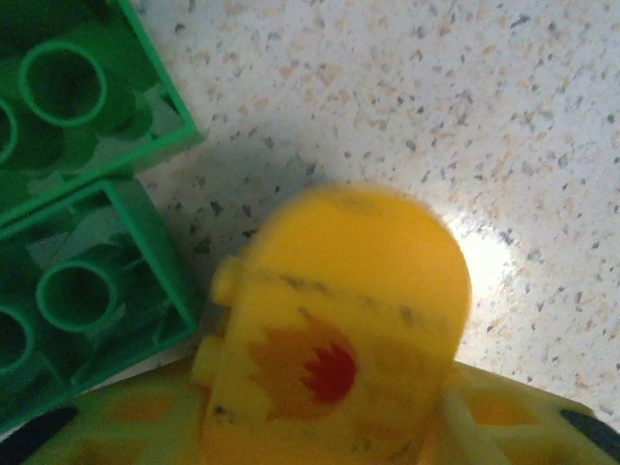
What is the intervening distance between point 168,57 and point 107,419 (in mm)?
72

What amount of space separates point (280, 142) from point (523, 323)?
0.278 ft

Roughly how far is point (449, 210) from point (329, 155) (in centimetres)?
3.5

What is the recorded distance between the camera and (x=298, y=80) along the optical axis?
88mm

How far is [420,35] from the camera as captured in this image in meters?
0.091

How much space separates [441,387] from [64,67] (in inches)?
3.42

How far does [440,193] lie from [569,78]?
4.6cm

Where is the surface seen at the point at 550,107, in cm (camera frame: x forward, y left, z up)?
(9.9, -6.4, 3.3)

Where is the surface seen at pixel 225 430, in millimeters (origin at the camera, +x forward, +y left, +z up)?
(60, 14, -32)

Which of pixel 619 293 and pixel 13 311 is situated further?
pixel 619 293

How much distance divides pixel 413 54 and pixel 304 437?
0.283 ft

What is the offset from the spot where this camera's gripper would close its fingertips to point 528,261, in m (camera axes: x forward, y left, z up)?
(0.011, -0.060, 0.026)

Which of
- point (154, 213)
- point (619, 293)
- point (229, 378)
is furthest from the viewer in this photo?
point (619, 293)

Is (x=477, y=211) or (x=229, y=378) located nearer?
(x=229, y=378)

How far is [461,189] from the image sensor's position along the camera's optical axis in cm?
9.8

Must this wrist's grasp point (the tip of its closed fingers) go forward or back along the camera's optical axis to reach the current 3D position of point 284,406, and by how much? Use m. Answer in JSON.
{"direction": "back", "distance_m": 0.033}

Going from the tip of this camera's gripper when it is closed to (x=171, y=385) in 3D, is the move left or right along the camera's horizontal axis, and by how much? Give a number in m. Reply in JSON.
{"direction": "left", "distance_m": 0.028}

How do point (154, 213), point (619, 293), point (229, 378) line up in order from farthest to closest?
1. point (619, 293)
2. point (154, 213)
3. point (229, 378)

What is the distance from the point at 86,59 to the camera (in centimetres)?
6.5

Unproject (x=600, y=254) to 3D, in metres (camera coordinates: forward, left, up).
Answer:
(0.108, -0.084, -0.006)

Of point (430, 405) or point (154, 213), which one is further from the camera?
point (154, 213)

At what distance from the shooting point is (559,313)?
108 mm

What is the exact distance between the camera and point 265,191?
90 mm

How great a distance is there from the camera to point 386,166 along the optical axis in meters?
0.094

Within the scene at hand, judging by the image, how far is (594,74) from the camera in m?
0.099

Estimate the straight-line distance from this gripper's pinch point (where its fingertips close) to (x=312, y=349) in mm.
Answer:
37

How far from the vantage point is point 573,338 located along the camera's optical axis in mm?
110
